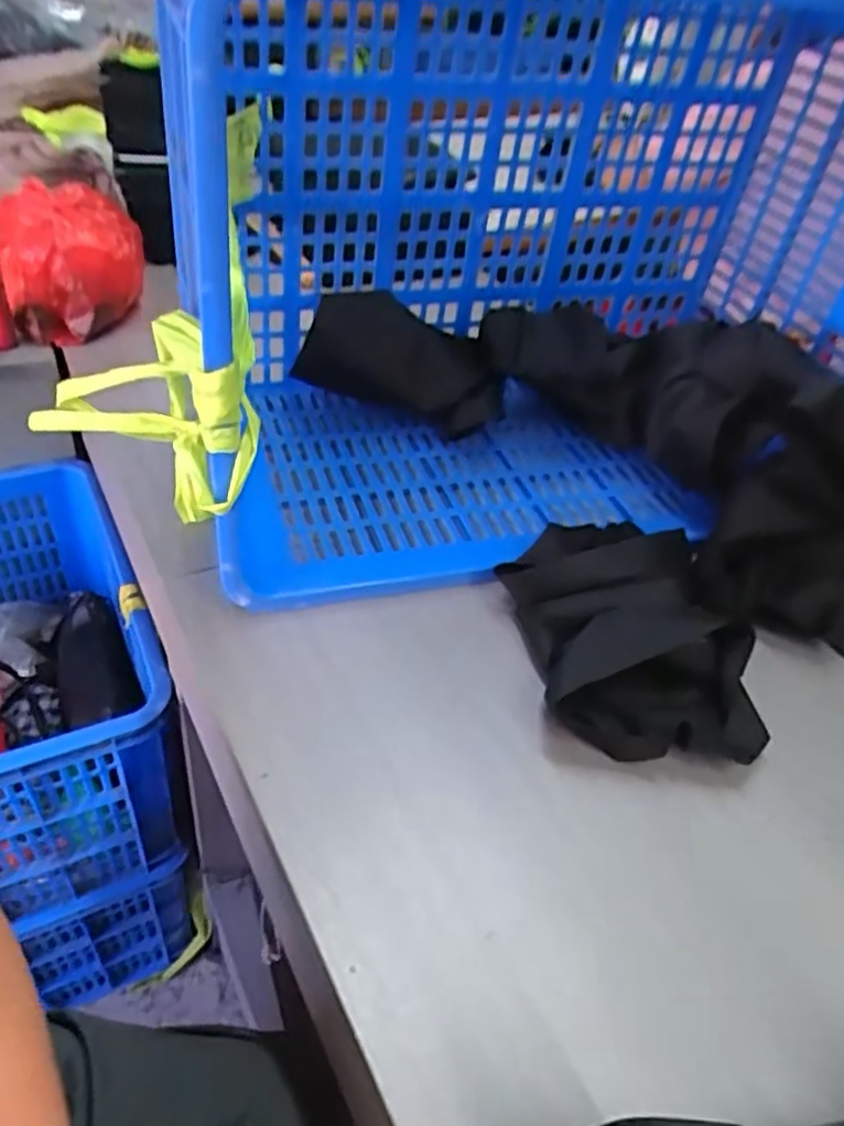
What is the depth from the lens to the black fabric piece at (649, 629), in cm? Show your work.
Edges: (521, 636), (755, 636)
Physical size across the line of sight ~ 17.3 cm
Size in the image = 755 - 521 = 234 px
Focal length ~ 760 px
Depth = focal length * physical size / size in the image = 760 * 17.3 / 234 = 56.2 cm
